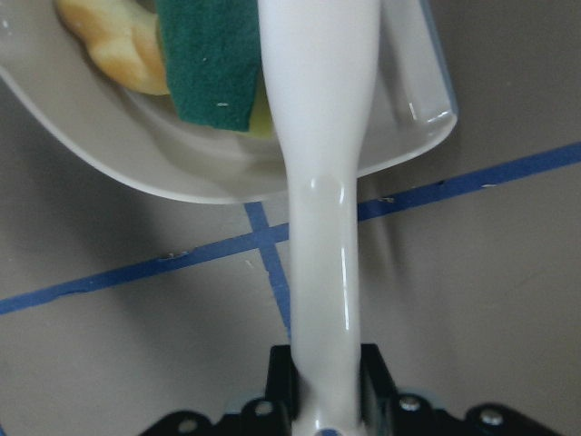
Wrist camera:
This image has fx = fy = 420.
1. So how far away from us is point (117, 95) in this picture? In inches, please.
8.4 in
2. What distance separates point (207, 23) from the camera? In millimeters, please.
174 mm
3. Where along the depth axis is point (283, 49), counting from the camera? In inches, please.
5.7 in
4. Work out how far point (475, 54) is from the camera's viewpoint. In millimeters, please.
195 mm
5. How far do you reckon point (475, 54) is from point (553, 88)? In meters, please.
0.039 m
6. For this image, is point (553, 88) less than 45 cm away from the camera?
yep
